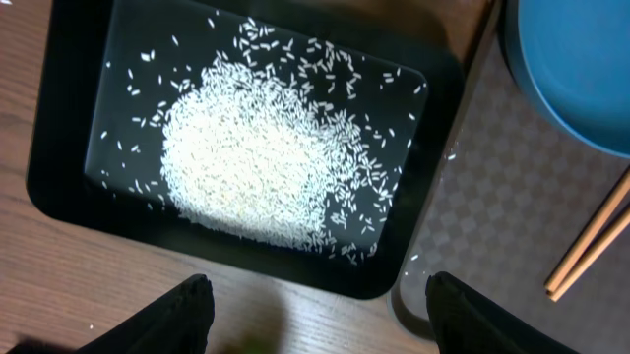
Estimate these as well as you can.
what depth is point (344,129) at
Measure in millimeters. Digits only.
254
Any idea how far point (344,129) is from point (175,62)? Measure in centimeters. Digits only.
14.0
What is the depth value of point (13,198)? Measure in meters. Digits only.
0.264
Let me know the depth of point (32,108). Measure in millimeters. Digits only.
253
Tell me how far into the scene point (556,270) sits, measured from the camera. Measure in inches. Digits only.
10.9
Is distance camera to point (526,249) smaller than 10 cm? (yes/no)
no
